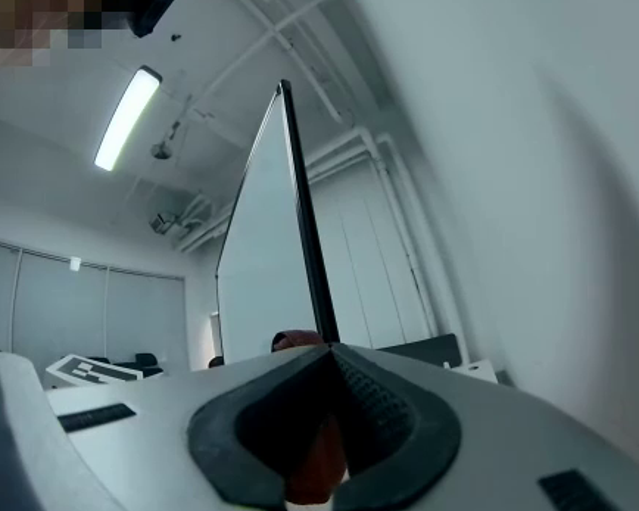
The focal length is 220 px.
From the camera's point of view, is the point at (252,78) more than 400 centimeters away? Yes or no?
No.
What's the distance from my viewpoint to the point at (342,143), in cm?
186 centimeters.
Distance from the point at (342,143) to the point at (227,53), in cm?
144 centimeters.
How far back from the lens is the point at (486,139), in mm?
448 millimeters.
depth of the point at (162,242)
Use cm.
325 centimeters.
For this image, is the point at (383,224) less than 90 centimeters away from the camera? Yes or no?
No.
